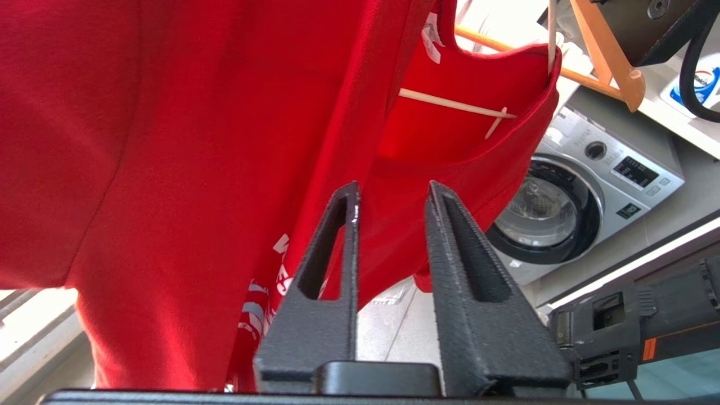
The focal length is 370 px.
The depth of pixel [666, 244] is 1209 millimetres.
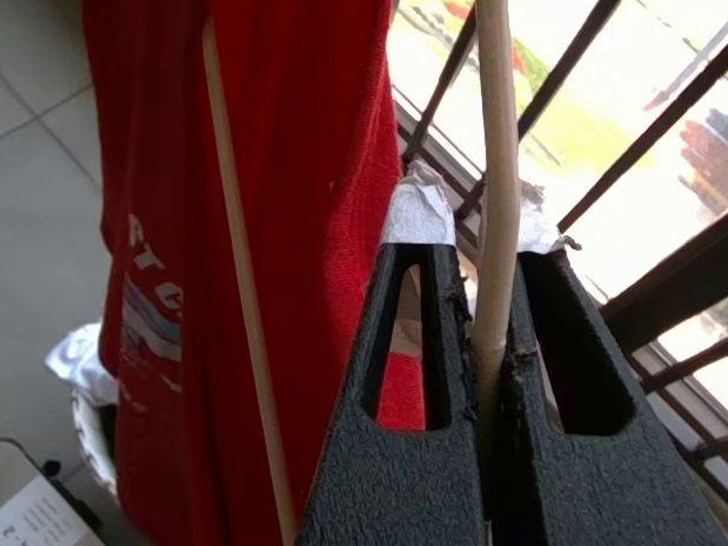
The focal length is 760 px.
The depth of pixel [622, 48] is 793 millimetres.
